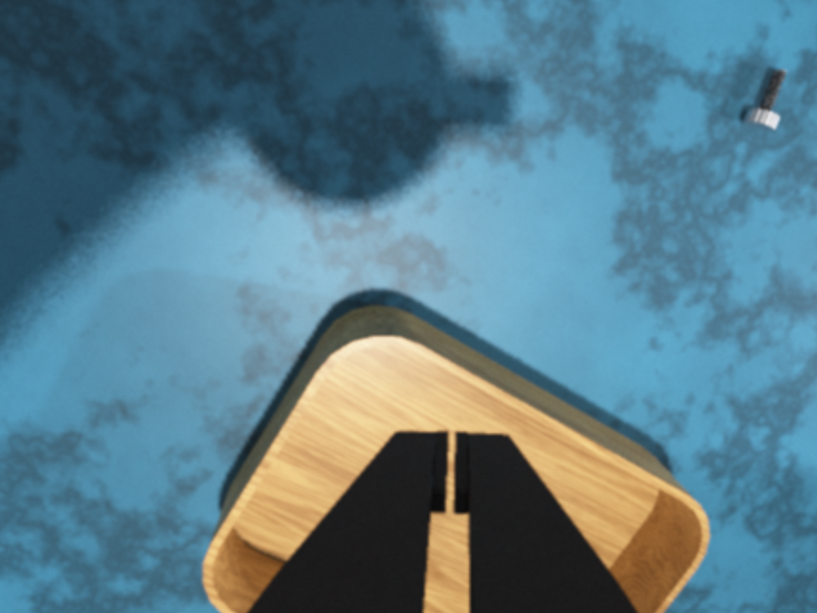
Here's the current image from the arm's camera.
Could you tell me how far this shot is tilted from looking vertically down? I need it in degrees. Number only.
15
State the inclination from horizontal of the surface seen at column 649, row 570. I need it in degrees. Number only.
90
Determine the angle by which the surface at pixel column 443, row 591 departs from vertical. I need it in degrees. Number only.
90
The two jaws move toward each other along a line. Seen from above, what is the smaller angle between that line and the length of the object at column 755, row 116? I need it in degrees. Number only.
74
